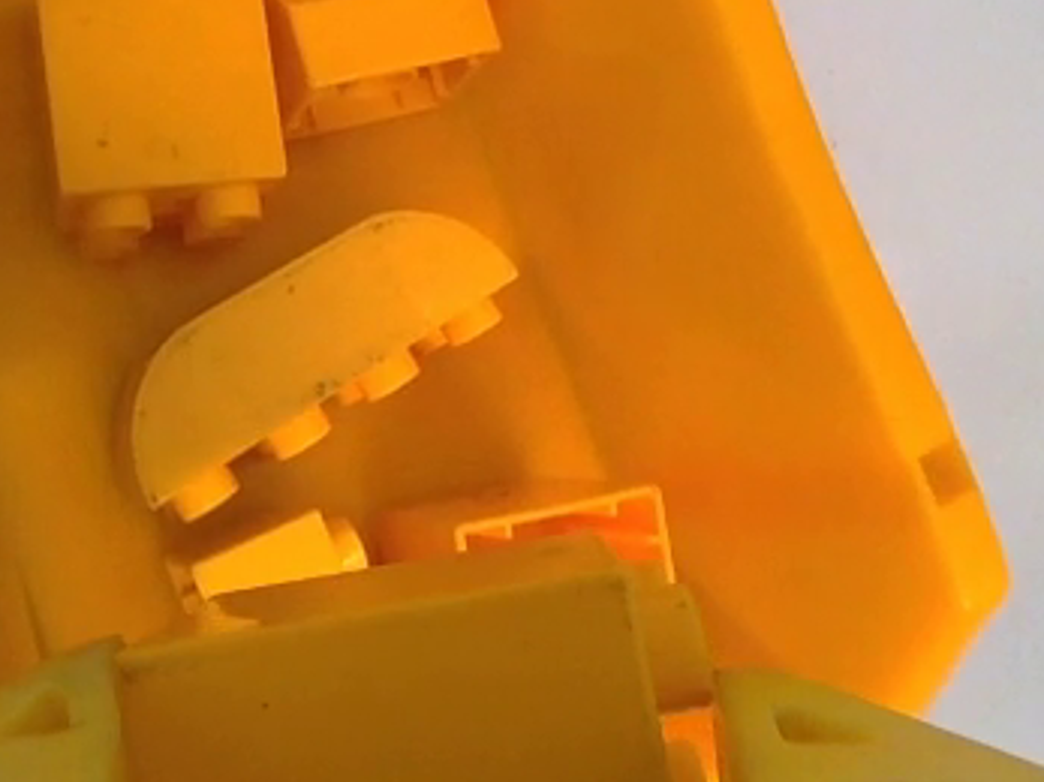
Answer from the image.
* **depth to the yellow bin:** 14.8 cm
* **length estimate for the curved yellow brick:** 6.0 cm
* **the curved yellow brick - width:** 2.1 cm
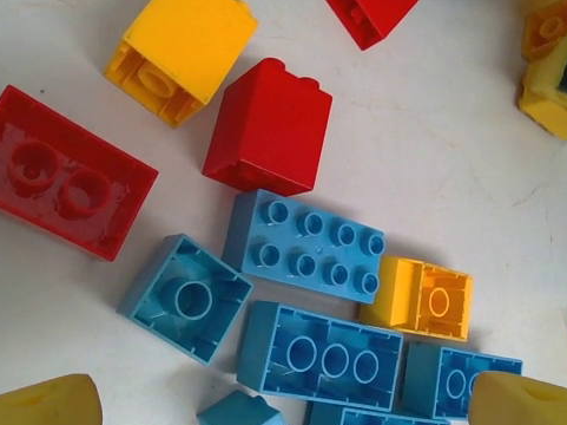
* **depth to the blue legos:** 17.5 cm
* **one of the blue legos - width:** 3.1 cm
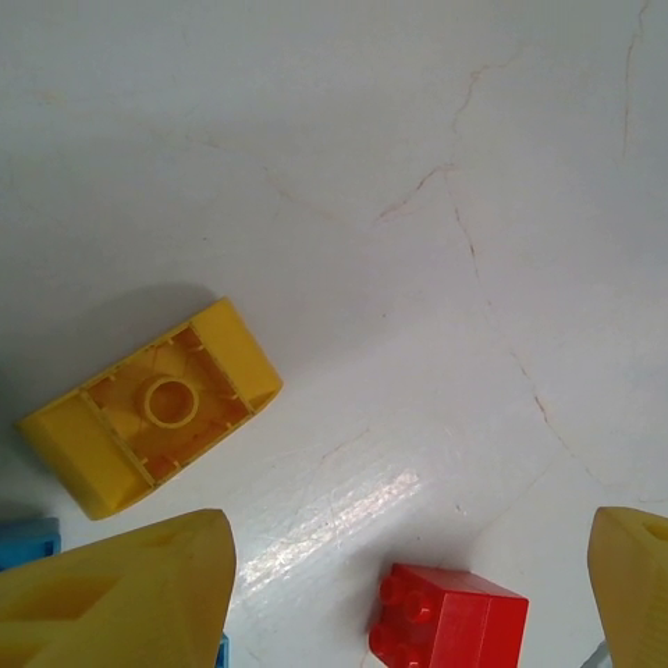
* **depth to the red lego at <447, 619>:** 17.1 cm
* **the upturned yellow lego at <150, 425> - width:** 3.2 cm
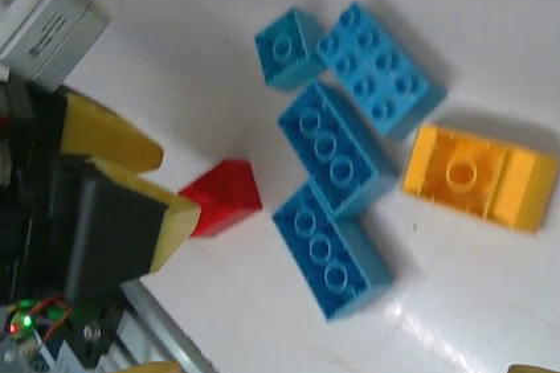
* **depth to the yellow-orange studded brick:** 21.1 cm
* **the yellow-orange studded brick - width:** 3.1 cm
